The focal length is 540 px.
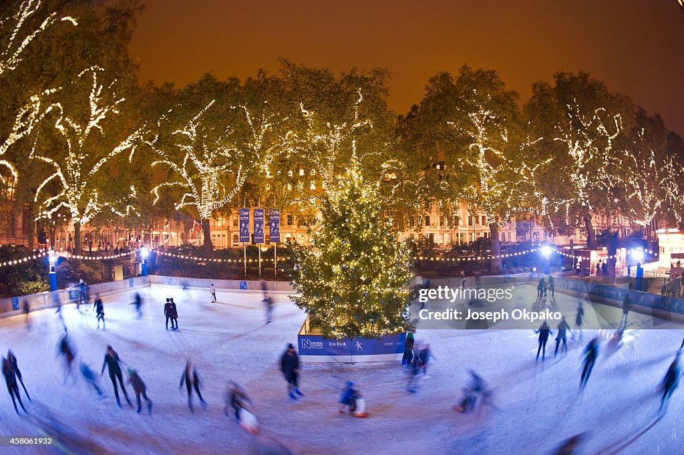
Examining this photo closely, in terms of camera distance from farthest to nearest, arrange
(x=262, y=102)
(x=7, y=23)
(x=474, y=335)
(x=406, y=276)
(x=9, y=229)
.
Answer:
(x=9, y=229), (x=262, y=102), (x=7, y=23), (x=474, y=335), (x=406, y=276)

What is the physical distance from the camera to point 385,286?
57.7ft

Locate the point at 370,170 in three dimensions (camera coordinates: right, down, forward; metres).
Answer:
(2.33, -4.71, 44.47)

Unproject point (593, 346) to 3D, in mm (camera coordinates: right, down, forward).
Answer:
(6554, 3099, 14125)

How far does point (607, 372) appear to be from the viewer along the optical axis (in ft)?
48.6

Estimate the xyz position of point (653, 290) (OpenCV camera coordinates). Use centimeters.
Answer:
(1690, 340, 2939)

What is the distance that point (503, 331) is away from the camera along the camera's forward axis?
71.2 ft

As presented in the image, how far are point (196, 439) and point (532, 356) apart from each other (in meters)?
10.9

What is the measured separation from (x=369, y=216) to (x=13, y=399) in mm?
11005

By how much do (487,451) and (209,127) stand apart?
38381 mm

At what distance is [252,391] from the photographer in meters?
14.2

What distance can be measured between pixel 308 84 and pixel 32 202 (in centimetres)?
2311

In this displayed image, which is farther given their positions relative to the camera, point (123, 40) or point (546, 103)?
point (546, 103)

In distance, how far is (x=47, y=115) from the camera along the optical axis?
37.6m

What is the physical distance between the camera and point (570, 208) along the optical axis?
53.8m

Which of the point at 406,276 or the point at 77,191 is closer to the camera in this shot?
the point at 406,276

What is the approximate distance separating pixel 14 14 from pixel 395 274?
96.1 ft

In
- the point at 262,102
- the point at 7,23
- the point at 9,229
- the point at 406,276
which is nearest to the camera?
the point at 406,276

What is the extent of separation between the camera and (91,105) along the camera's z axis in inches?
1528

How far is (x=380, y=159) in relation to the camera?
146 feet

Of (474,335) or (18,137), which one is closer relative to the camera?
(474,335)

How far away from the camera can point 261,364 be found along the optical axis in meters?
17.0

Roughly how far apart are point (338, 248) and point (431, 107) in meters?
30.1
